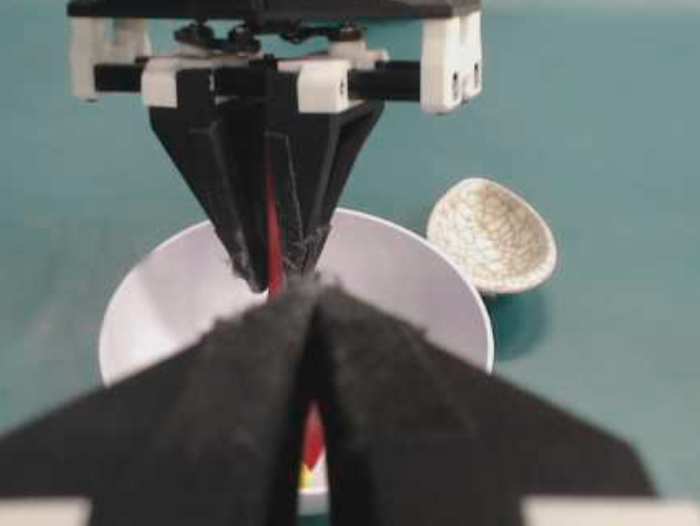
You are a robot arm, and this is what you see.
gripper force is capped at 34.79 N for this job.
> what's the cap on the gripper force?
34.79 N
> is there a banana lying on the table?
no, there's no banana in view.
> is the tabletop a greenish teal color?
yes, the surface is a greenish teal.
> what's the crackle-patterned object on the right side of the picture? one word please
bowl
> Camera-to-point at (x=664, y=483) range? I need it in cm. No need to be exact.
42 cm
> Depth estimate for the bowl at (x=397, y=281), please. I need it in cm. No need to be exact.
46 cm
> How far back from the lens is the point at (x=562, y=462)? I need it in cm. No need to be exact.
6 cm
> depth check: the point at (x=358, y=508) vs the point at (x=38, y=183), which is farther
the point at (x=38, y=183)
